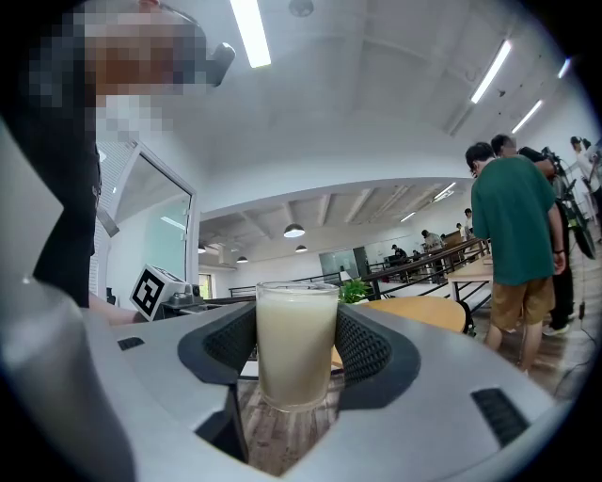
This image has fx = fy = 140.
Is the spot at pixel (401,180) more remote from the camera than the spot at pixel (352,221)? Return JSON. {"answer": false}
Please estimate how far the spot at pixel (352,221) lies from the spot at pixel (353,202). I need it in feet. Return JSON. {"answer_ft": 4.8}
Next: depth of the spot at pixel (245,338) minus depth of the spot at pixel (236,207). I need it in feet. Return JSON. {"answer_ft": -5.7}
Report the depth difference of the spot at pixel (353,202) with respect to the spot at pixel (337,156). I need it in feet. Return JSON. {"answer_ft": 11.0}
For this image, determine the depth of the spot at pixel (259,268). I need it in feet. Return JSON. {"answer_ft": 21.4}
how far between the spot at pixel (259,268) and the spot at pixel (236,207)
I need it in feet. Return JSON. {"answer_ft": 17.0}
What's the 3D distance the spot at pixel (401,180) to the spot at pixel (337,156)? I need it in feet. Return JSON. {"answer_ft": 3.3}
